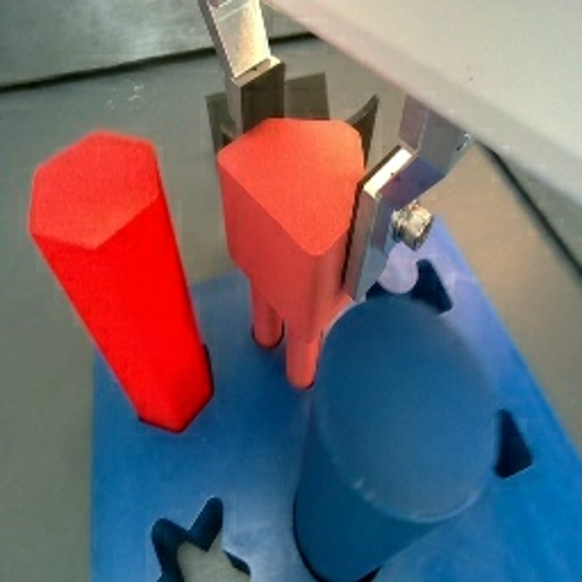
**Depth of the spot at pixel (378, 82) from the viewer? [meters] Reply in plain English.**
The spot at pixel (378, 82) is at a depth of 0.419 metres.

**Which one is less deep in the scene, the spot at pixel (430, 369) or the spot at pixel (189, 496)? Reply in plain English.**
Out of the spot at pixel (430, 369) and the spot at pixel (189, 496), closest to the camera is the spot at pixel (430, 369).

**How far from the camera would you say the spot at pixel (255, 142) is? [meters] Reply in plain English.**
Measured from the camera, the spot at pixel (255, 142) is 0.144 metres away.

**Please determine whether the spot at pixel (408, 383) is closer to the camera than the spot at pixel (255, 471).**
yes

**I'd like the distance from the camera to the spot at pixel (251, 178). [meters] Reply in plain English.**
The distance between the camera and the spot at pixel (251, 178) comes out to 0.134 metres.

